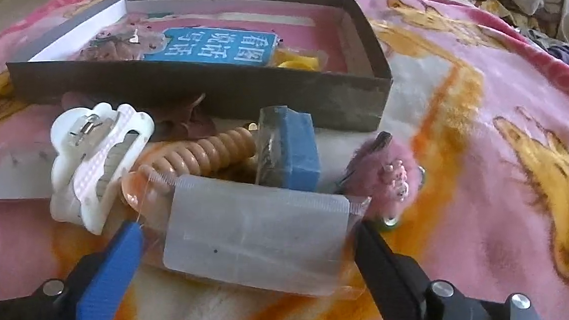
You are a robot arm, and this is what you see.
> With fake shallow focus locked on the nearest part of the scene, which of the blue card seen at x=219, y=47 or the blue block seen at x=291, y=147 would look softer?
the blue card
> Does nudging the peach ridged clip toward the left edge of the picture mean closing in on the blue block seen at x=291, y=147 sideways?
no
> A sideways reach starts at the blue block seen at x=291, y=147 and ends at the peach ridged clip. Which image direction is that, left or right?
left
